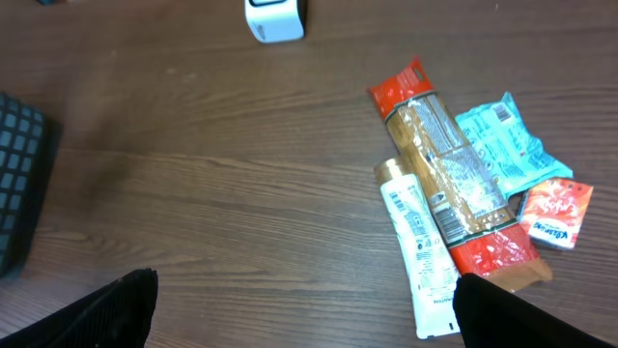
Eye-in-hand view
So is the spot at (410,277) further from the camera than 0.9m, would you say? Return a boolean.
Answer:
false
Determine whether the spot at (293,97) is positioned farther from the camera than the spot at (148,76). Return a boolean.
Answer:
false
Guess how far the spot at (225,19) is from the lens. I need it in metres.
Answer:
0.601
